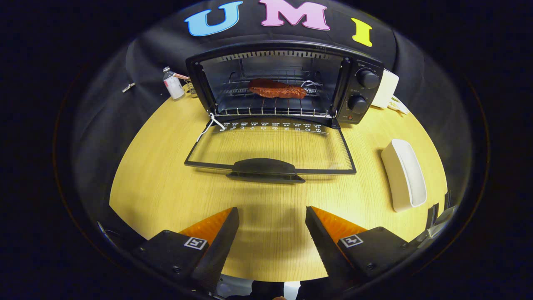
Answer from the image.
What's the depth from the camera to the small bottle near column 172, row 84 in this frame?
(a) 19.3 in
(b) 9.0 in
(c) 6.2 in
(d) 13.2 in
d
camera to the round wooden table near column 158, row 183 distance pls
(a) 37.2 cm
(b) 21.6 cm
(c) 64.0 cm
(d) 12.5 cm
b
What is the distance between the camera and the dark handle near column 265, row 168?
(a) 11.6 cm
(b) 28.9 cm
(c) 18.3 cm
c
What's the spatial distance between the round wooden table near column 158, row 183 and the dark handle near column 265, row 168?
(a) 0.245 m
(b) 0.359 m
a
